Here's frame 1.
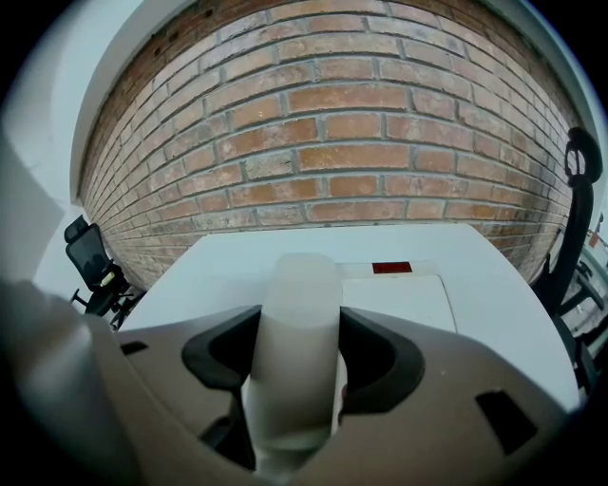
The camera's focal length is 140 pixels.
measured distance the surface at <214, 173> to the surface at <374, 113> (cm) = 37.8
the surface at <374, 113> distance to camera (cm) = 19.9
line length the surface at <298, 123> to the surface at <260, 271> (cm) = 29.2
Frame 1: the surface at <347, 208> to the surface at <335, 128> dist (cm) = 16.9
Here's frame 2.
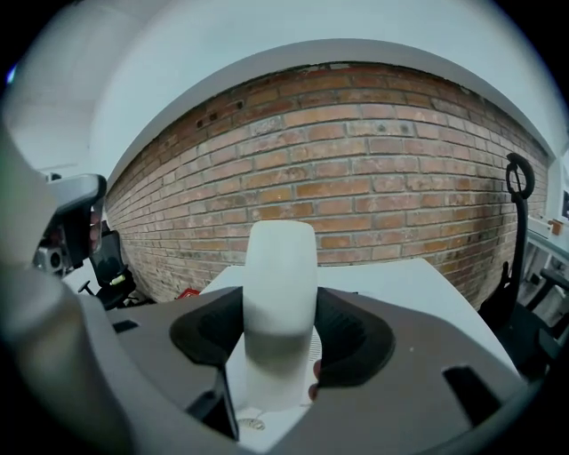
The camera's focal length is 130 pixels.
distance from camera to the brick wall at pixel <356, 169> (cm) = 35.9
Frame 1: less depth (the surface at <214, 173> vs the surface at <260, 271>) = surface at <260, 271>
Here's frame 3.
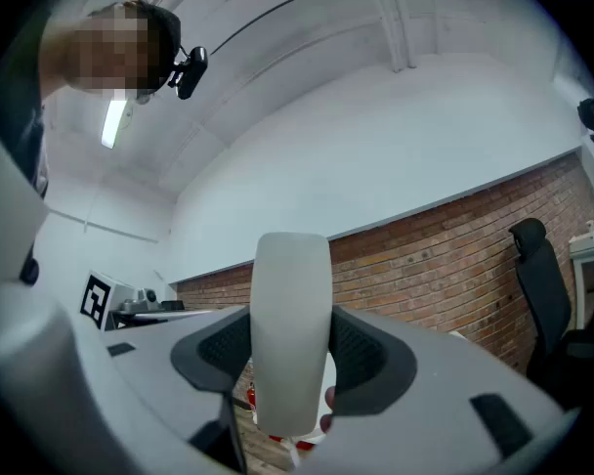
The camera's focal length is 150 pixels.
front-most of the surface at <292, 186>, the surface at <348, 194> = surface at <348, 194>
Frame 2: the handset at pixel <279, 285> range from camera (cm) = 7.9
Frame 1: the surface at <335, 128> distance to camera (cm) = 22.8
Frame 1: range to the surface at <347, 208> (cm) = 31.6
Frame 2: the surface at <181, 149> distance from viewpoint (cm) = 47.4
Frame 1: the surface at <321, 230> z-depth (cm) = 34.6
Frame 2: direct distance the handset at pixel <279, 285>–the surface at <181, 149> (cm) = 71.4
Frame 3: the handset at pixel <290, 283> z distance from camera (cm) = 8.5
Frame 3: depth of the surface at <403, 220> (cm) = 74.5
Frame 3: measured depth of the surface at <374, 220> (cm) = 70.2
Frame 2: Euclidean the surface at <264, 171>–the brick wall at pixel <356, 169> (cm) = 29.0
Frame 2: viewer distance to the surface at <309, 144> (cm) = 37.1
